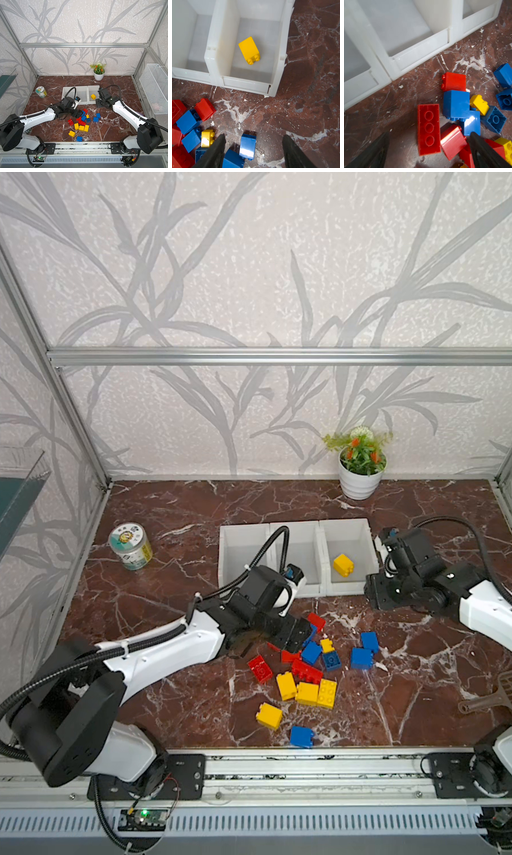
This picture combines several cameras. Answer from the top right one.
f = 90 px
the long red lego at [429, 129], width 3.3 cm
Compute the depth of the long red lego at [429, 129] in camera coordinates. 13.9 cm
